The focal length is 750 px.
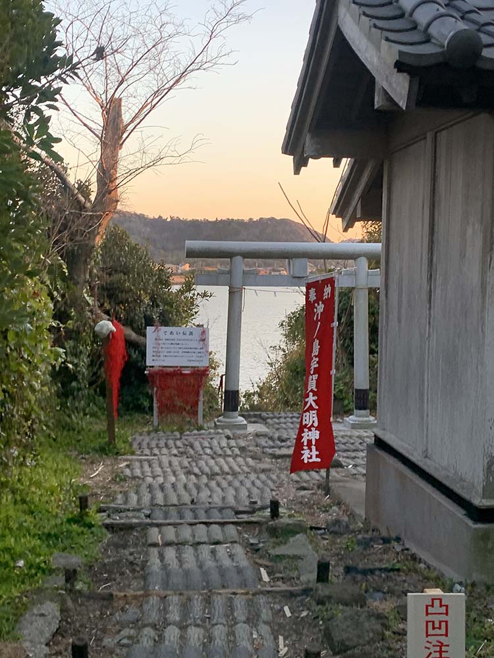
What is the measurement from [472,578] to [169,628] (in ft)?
6.29

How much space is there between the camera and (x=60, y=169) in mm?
12688

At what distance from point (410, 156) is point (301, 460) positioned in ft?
10.5

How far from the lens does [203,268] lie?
43.7 ft

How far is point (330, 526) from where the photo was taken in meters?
6.82

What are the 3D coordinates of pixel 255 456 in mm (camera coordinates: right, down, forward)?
(115, 1791, 10484)

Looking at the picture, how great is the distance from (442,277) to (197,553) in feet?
9.53

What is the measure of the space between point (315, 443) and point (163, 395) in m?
5.69

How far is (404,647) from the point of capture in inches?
160

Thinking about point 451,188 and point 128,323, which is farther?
point 128,323

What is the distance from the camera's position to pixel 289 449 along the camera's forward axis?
35.6ft

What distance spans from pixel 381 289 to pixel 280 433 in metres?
5.58

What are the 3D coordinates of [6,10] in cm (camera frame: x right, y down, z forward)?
(-131, -174, 409)

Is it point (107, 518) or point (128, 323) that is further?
point (128, 323)

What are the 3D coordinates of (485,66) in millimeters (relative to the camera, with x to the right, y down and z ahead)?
(1204, -1328, 3793)

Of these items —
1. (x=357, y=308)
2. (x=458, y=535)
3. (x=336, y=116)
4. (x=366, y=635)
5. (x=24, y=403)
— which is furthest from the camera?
(x=357, y=308)

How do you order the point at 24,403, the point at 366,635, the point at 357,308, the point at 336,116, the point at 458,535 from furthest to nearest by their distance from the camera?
the point at 357,308, the point at 24,403, the point at 336,116, the point at 458,535, the point at 366,635

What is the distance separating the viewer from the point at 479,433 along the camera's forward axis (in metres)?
4.80

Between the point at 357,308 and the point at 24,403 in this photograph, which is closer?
the point at 24,403

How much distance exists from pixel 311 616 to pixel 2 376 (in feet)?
13.7

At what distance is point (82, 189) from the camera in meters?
13.2

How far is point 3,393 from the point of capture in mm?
7523

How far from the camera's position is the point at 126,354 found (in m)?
13.8
